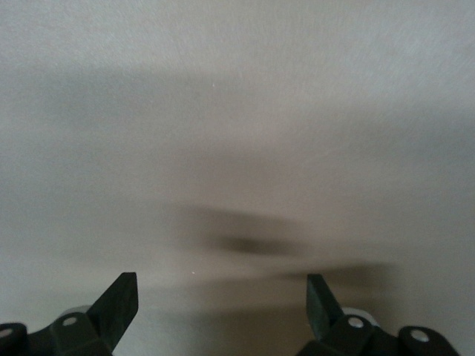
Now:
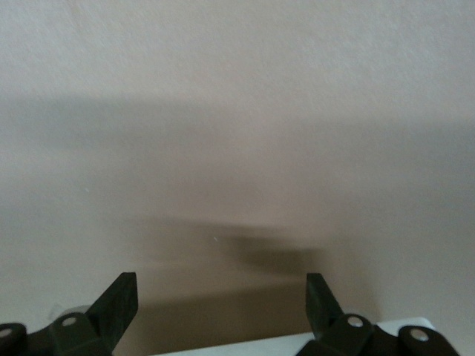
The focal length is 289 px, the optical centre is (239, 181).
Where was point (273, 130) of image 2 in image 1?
[381, 245]
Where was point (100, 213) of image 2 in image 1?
[203, 295]
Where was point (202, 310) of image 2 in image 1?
out of view
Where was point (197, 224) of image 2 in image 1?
[292, 313]
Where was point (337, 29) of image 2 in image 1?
[461, 166]
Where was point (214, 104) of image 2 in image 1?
[328, 218]
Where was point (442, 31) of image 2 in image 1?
out of view
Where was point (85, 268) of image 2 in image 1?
[181, 337]
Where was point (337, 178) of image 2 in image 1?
[436, 290]
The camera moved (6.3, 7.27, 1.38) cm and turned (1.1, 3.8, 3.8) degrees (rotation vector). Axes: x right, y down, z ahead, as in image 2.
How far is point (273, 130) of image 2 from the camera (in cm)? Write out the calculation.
In image 1: (381, 245)
Lens distortion: small
Without the rotation = (381, 245) rotated by (-1.1, -3.8, -3.8) degrees = (362, 240)
Shift in y = 240 - 130 = 110 px
Pixels from centre = 240 - 181 = 59 px
Depth = (focal length · move down - pixels from centre · move ahead) / shift = (289 · 7.27 - 59 · 1.38) / 110 = (2101.03 - 81.42) / 110 = 2019.61 / 110 = 18.4 cm
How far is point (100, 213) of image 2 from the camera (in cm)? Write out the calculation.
In image 1: (203, 295)
Lens distortion: small
Without the rotation = (203, 295) rotated by (-1.1, -3.8, -3.8) degrees = (191, 305)
Shift in y = 305 - 213 = 92 px
Pixels from centre = 305 - 181 = 124 px
Depth = (focal length · move down - pixels from centre · move ahead) / shift = (289 · 7.27 - 124 · 1.38) / 92 = (2101.03 - 171.12) / 92 = 1929.91 / 92 = 21.0 cm
